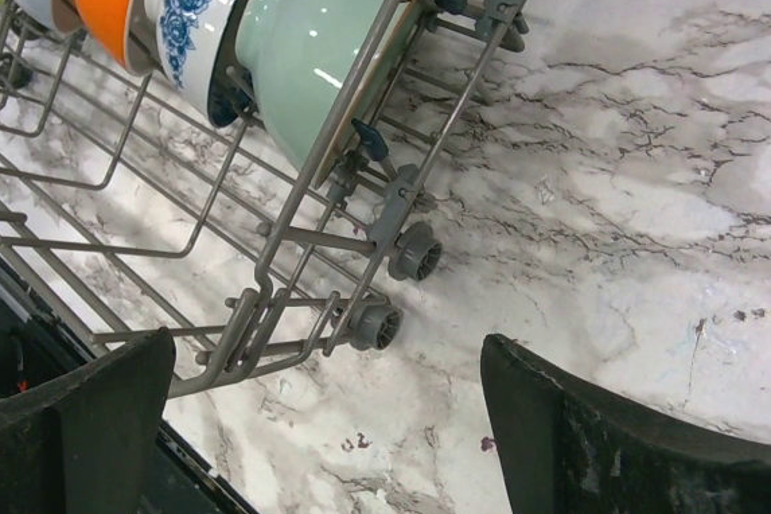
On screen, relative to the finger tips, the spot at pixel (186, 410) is lower.
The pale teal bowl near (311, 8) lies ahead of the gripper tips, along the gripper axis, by 13 cm.
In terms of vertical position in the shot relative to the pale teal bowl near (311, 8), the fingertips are further down.
